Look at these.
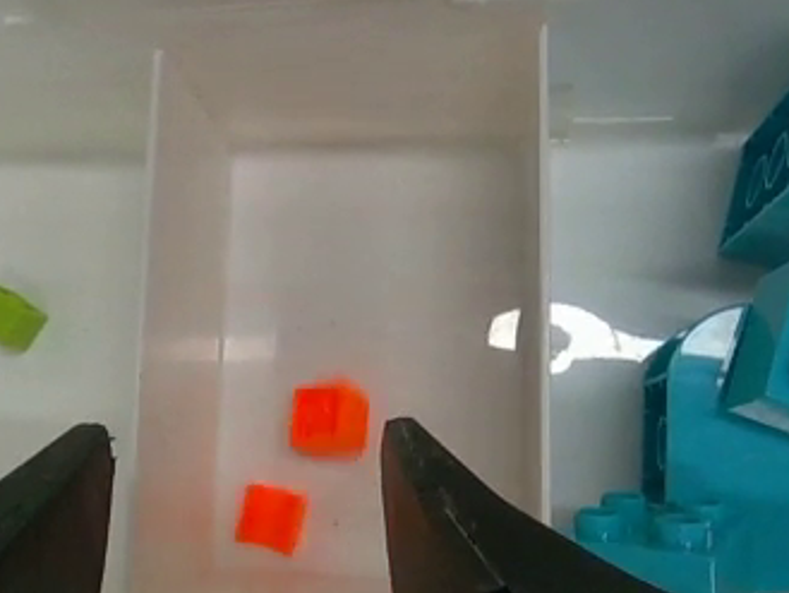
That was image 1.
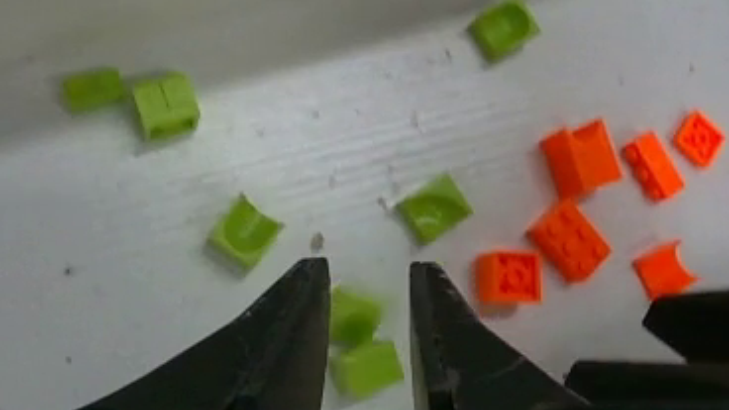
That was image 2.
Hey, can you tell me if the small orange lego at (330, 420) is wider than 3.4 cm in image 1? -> No
